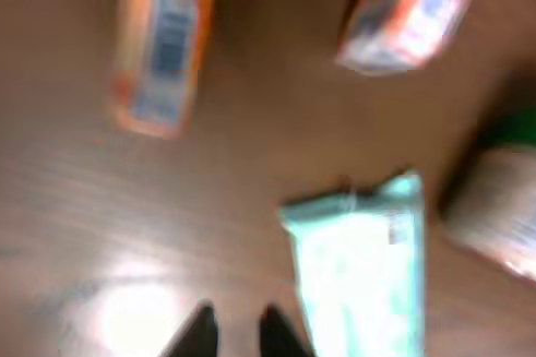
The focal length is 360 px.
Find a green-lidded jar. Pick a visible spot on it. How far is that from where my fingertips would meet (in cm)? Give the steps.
Where the fingertips would meet: at (231, 322), depth ~ 9.5 cm
Green-lidded jar: at (512, 216), depth ~ 17.9 cm
Forward = object depth - fingertip depth = 17.9 - 9.5 = 8.4 cm
Right of the fingertips ~ 14.2 cm
Down from the fingertips ~ -2.4 cm
Total distance = sqrt(forward**2 + right**2 + down**2) = sqrt(8.4**2 + 14.2**2 + (-2.4)**2) = 16.7 cm
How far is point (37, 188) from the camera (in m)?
0.179
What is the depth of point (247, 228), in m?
0.209
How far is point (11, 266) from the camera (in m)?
0.187
